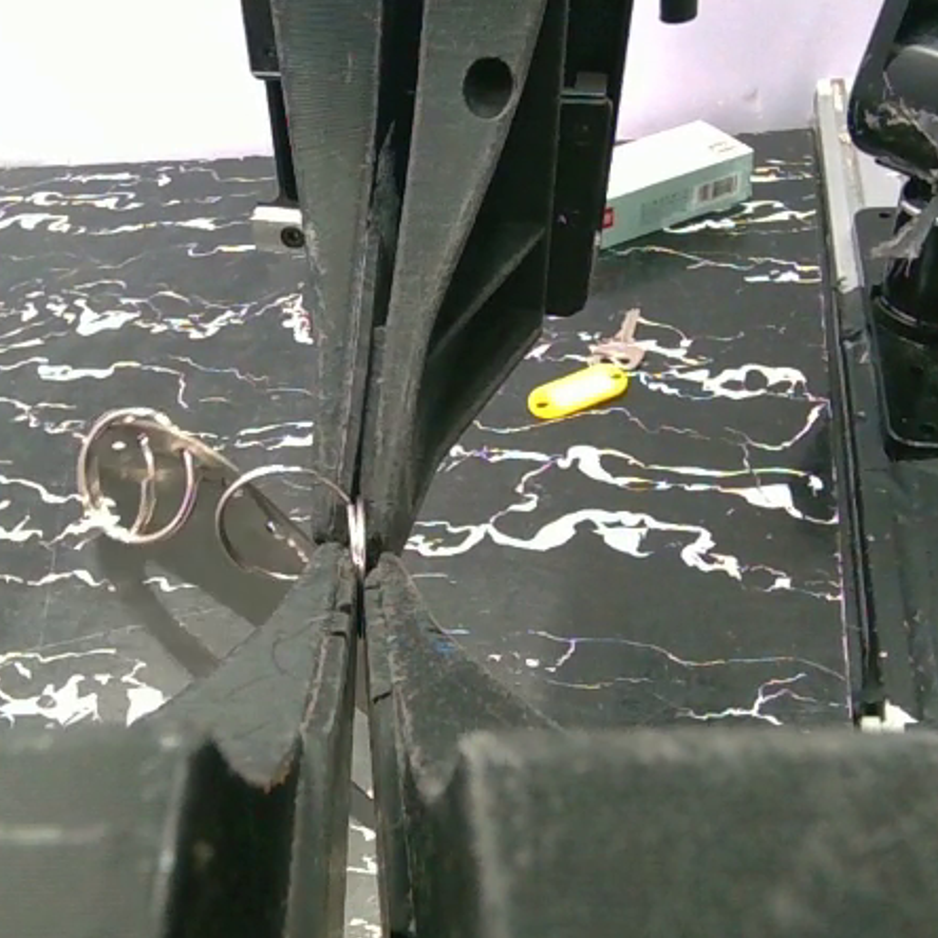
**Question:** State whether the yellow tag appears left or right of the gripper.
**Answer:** right

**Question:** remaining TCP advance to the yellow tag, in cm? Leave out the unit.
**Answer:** 22.2

